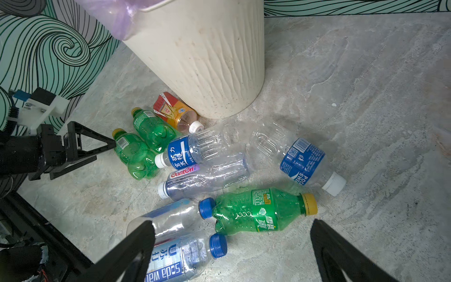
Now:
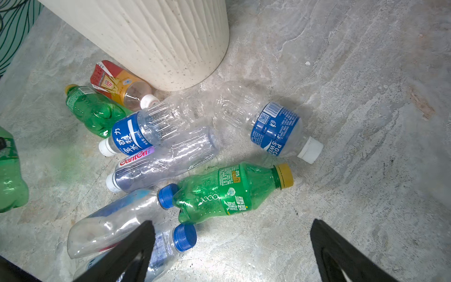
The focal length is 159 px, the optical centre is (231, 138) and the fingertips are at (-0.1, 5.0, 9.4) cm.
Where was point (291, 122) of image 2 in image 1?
[317, 158]
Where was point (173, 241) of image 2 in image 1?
[209, 247]
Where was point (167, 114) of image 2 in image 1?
[212, 139]
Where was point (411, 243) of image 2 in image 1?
out of view
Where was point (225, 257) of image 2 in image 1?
[250, 271]
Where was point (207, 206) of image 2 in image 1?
[240, 221]
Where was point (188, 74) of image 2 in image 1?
[229, 107]
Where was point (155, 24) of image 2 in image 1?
[215, 75]
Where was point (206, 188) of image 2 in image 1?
[238, 205]
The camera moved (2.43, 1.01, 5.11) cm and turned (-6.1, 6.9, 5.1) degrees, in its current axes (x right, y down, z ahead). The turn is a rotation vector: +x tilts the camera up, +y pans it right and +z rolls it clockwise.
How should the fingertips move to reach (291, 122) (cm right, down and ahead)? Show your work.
Match in image 1: (317, 158)
Lens distortion: small, but non-square pixels can throw off triangulation
Estimated depth ≈ 20.1 cm
Right of the camera = (x - centre x) · depth / focal length = (291 - 231) · 20.1 / 159 = 7.6 cm
Down from the camera = (y - centre y) · depth / focal length = (122 - 138) · 20.1 / 159 = -2.0 cm
From the fingertips = (right, down, depth) - fingertips = (7.6, -2.0, 20.1) - (-0.1, 5.0, 9.4) = (7.7, -7.0, 10.7) cm
Between the fingers? no
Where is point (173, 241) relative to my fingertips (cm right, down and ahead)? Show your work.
Match in image 1: (209, 247)
Lens distortion: small
With the camera's turn undone = (209, 247) rotated by (6.1, -6.9, -5.1) degrees = (200, 228)
Disparity in x = 200 - 173 = 27 px
Pixels from centre = 200 - 231 = -31 px
Depth = (focal length · move right - pixels from centre · move ahead) / disparity = (159 · 2.43 - (-31) · 5.11) / 27 = (386.37 - (-158.41)) / 27 = 544.78 / 27 = 20.2 cm
Right of the camera ≈ -7.4 cm
Down from the camera ≈ 12.3 cm
From the fingertips = (right, down, depth) - fingertips = (-7.4, 12.3, 20.2) - (-0.1, 5.0, 9.4) = (-7.3, 7.3, 10.8) cm
Between the fingers? no
